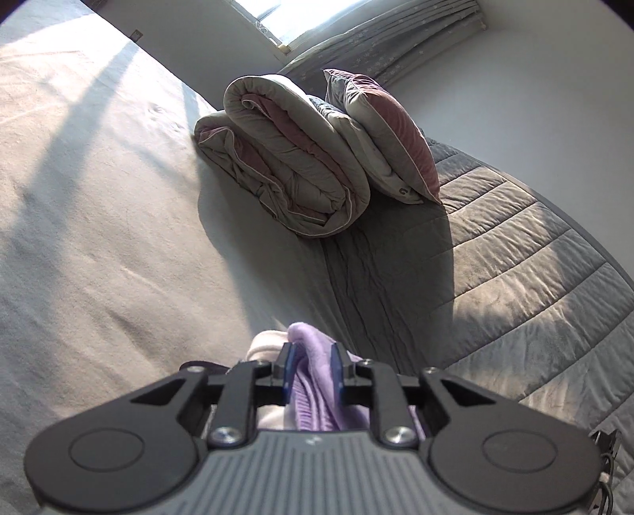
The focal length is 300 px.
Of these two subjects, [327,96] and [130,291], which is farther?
[327,96]

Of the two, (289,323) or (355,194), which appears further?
(355,194)

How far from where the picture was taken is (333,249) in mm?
851

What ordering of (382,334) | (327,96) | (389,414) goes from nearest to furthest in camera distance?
(389,414)
(382,334)
(327,96)

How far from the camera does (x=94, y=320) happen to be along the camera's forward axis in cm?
20.5

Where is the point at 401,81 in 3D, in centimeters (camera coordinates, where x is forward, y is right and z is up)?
(183.1, 67.9, 150.9)

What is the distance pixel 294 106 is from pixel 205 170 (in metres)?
0.267

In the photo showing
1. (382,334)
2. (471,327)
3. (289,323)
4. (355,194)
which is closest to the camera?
(289,323)

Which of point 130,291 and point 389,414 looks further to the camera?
point 130,291

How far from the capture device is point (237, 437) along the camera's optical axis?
60mm

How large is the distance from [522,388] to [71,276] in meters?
0.659

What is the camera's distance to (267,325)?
41.8 centimetres

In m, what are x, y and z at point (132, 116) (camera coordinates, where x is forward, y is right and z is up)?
(0.454, -0.367, 0.331)

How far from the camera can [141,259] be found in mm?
297

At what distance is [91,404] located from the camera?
0.161 meters

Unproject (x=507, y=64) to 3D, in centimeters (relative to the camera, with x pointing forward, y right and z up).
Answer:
(116.0, 120.4, 132.3)

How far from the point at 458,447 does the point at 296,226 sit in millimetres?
750

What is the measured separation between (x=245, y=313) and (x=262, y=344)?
0.719 feet

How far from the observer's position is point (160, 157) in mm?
460

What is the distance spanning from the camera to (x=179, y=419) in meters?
0.066

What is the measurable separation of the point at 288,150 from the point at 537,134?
977mm

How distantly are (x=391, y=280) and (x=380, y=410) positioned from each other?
2.226 ft

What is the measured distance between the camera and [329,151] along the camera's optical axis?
713 millimetres
